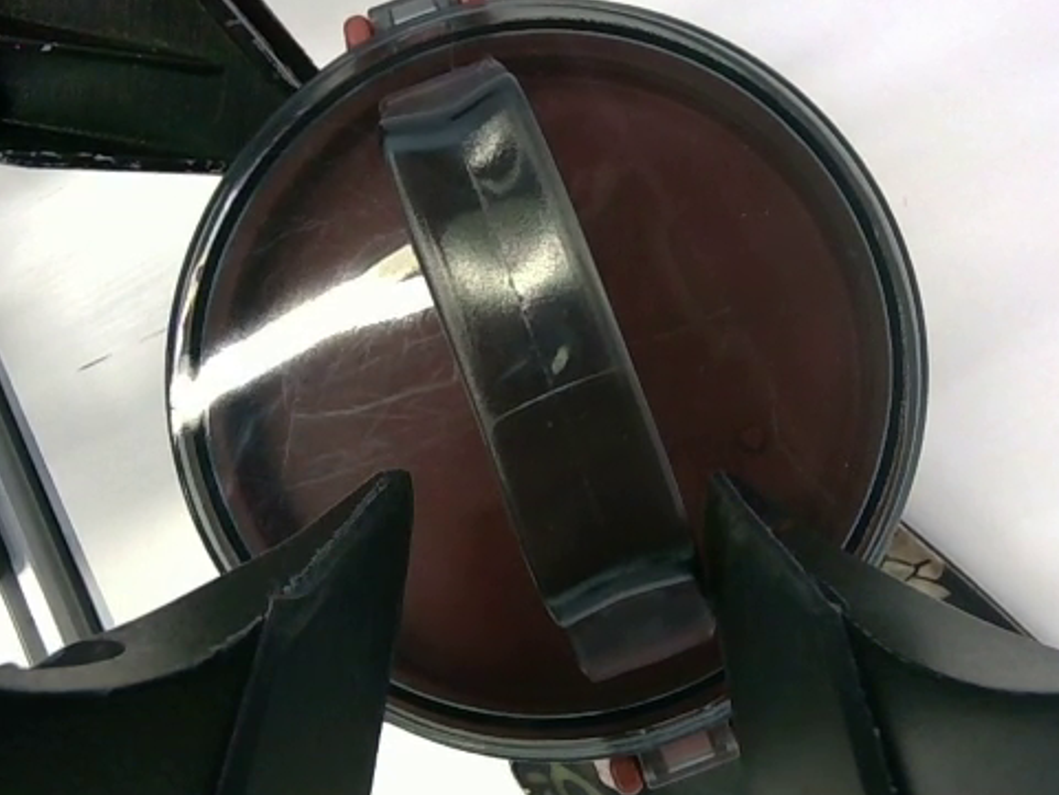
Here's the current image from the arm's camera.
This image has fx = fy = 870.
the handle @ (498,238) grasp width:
1 inch.
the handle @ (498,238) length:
4 inches.
